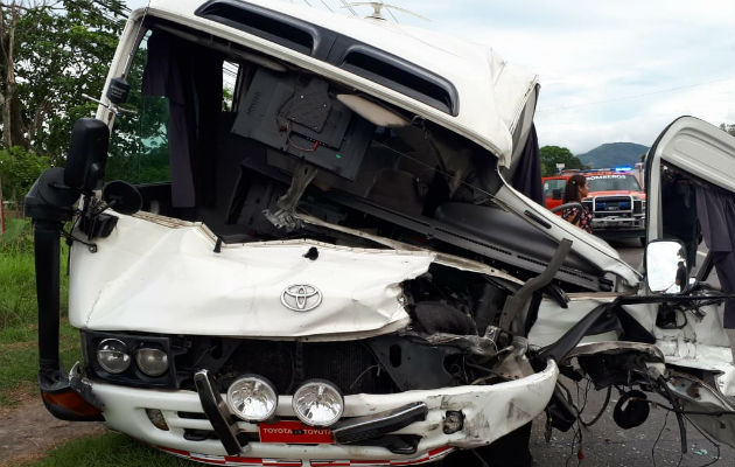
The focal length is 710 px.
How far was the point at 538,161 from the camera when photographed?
5352 millimetres

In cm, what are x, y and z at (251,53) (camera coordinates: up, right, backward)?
(90, -58, -356)

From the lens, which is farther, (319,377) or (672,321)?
(672,321)

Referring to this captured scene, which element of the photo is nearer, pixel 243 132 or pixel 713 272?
pixel 243 132

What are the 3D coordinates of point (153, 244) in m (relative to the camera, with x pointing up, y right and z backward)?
(-0.05, -1.01, -3.36)

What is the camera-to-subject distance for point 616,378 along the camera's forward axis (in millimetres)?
3863

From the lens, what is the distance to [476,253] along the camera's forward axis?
3.86 m

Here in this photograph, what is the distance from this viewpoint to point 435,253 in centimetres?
345

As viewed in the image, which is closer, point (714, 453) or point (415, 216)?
point (415, 216)

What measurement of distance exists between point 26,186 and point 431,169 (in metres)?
12.1

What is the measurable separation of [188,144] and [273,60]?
965mm

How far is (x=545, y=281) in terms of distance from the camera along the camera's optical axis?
11.3 ft

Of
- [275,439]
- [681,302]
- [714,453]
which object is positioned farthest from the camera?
[714,453]

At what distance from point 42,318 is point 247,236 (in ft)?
3.83

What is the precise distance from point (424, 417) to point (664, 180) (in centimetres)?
235

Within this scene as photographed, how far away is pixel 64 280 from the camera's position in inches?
350

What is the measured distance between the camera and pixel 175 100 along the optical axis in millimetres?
4156

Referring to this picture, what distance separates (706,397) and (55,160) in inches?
619

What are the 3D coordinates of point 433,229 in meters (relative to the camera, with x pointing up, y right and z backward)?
(0.02, 0.36, -3.84)

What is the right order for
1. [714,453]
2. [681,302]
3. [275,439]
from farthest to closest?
1. [714,453]
2. [681,302]
3. [275,439]

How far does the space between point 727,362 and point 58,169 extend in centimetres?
349

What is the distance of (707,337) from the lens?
12.4 ft

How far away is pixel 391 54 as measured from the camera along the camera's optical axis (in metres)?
3.42
